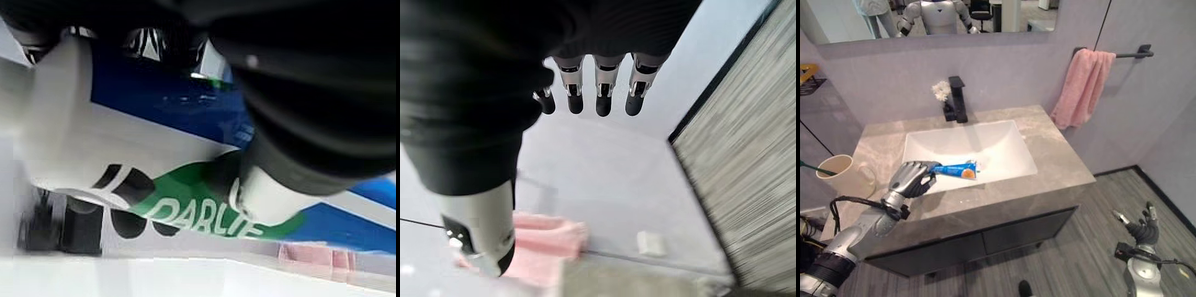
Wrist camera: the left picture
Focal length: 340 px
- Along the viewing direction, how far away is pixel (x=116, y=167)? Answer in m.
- Close to 0.103 m.
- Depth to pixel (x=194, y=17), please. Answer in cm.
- Somewhere near 6.9 cm.
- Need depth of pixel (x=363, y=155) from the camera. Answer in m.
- Its depth is about 0.070 m.
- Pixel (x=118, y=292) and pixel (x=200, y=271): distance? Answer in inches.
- It comes to 5.2 in.
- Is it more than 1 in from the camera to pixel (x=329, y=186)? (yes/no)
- Yes.
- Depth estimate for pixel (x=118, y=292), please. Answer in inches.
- Its depth is about 15.9 in.
